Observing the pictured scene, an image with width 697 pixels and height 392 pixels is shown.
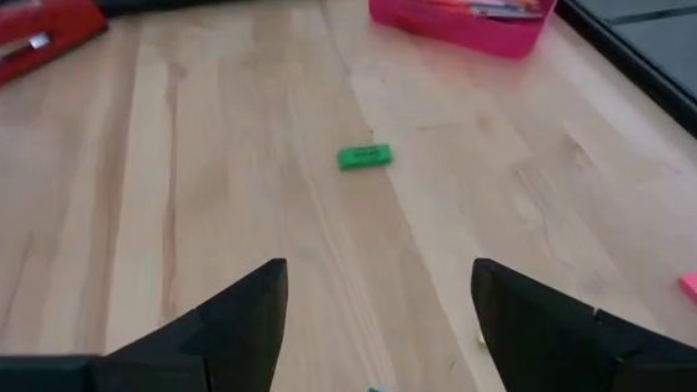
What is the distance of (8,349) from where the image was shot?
26.4cm

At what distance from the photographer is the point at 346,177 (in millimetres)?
360

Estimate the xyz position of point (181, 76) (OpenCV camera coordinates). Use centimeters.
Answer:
(-19.1, -13.7, 45.4)

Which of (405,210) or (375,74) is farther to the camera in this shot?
(375,74)

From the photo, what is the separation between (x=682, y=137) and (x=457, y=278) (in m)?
0.283

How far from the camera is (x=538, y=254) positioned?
311 millimetres

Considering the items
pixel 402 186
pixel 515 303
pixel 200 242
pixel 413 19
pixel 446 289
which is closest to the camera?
pixel 515 303

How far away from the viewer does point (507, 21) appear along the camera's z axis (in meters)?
0.516

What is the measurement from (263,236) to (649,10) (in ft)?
8.973

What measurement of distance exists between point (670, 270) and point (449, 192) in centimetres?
17.2

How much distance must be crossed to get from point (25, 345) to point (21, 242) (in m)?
0.093

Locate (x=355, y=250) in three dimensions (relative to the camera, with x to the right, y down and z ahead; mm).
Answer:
(5, 43, 313)

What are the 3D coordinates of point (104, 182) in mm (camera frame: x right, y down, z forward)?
(-221, -12, 356)

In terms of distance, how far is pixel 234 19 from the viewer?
53.0 cm

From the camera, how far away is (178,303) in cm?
28.5

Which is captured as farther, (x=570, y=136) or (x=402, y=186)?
(x=570, y=136)

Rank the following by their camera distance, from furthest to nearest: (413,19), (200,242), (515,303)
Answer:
(413,19) > (200,242) > (515,303)

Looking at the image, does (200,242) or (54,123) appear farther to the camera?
(54,123)

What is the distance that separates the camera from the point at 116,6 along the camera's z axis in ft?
1.723

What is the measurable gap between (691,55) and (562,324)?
8.450ft

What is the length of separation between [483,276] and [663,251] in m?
0.299

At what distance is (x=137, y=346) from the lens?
0.061 metres

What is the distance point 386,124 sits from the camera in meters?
0.403
